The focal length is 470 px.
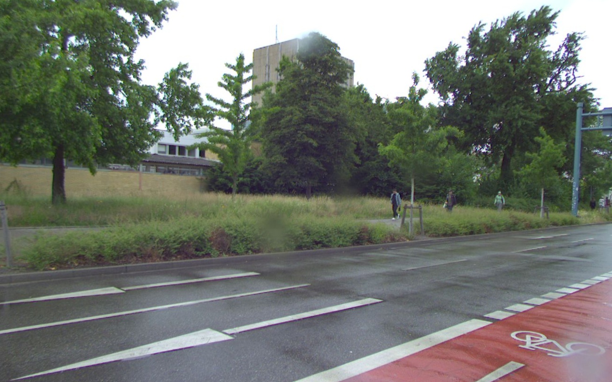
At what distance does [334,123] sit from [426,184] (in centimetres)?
1200

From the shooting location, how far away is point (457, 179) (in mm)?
38036

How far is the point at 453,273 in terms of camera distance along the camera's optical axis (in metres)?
9.93

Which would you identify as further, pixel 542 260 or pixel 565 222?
pixel 565 222

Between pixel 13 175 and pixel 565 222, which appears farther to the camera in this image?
pixel 565 222

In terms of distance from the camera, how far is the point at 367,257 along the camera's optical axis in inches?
583

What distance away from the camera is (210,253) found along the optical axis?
1068 cm

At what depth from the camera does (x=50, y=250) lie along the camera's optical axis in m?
8.71

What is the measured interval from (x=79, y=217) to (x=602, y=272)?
48.3 feet

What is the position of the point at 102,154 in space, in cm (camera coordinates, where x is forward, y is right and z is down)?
(1859, -828, -144)

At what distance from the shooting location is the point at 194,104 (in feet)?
69.2

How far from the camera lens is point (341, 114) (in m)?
28.5

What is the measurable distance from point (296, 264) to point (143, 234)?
4.18 meters

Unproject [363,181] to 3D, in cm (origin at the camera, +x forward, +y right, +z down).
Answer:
(3953, 474, -77)

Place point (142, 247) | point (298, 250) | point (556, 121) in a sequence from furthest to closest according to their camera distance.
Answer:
point (556, 121), point (298, 250), point (142, 247)

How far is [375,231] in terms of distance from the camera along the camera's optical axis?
15077 millimetres

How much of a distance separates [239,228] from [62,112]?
690 centimetres

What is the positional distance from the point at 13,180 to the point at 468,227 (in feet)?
78.0

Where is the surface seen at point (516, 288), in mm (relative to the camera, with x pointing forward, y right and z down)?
(8375, 3661, 1639)

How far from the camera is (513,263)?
1167 centimetres

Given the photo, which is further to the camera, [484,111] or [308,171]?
[484,111]

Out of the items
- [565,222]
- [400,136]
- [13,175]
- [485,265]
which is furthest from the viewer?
[565,222]

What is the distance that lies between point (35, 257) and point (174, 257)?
280 centimetres
